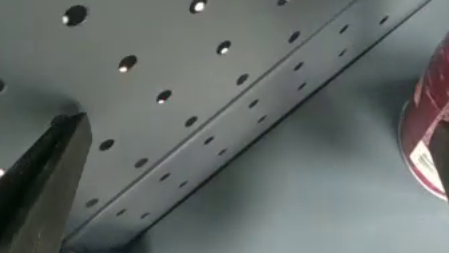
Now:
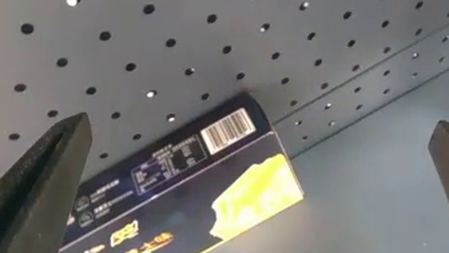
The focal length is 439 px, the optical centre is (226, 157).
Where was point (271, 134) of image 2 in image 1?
out of view
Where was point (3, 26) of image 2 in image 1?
out of view
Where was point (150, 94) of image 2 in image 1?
out of view
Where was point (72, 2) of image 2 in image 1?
out of view
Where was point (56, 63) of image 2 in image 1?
out of view
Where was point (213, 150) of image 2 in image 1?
out of view
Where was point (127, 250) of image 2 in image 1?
out of view
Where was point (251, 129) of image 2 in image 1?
out of view
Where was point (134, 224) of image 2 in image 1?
out of view
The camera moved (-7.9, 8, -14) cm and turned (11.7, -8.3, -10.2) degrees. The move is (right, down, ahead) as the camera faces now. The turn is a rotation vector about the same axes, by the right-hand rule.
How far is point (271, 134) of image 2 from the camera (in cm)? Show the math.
Same point in image 1: out of view, so can't triangulate
Depth by eye ≈ 26.9 cm
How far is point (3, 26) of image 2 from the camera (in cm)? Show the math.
Same point in image 1: out of view, so can't triangulate
Depth by eye ≈ 19.6 cm
